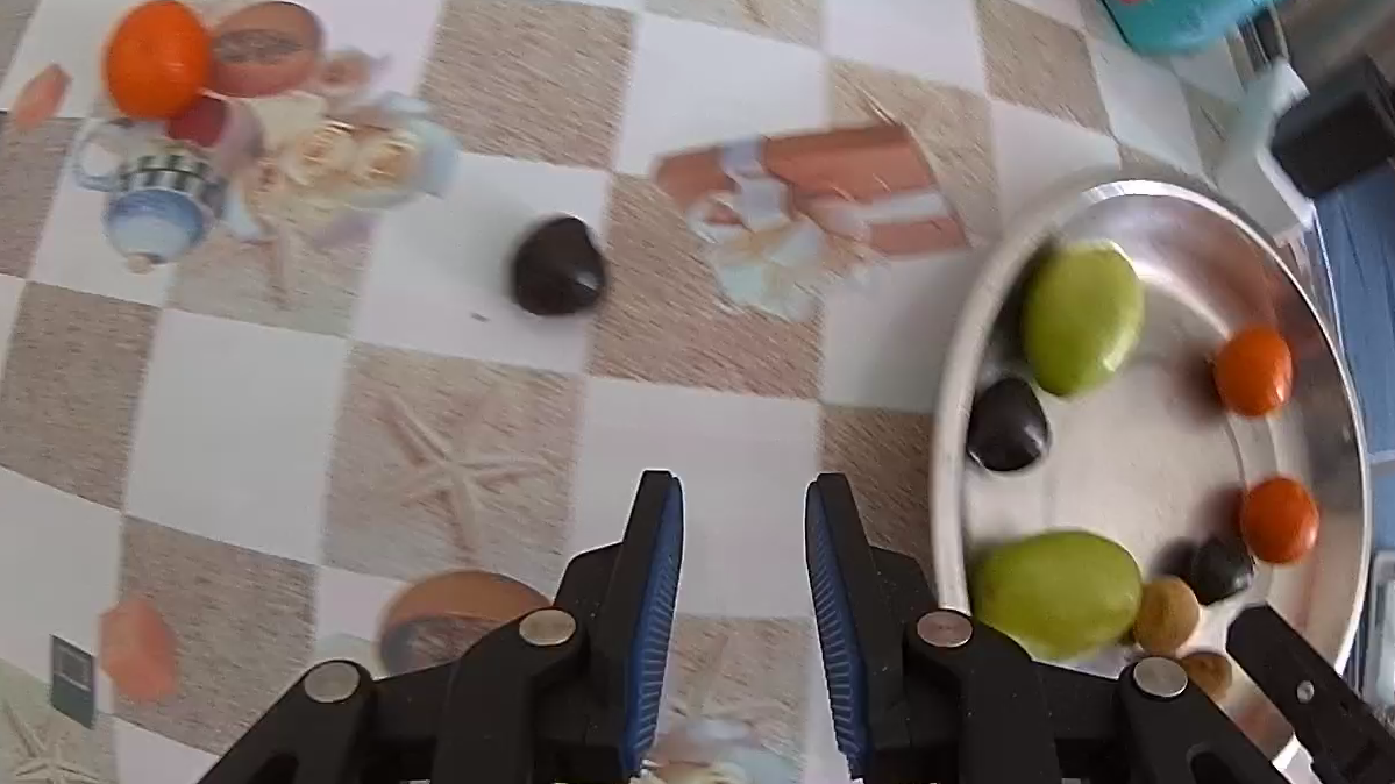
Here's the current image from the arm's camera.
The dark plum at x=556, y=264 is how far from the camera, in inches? Close to 6.9 in.
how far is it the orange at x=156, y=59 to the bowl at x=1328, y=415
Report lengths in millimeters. About 451 mm.
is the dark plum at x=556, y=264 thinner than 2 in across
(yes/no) yes
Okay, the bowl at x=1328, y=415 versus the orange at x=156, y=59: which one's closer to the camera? The orange.
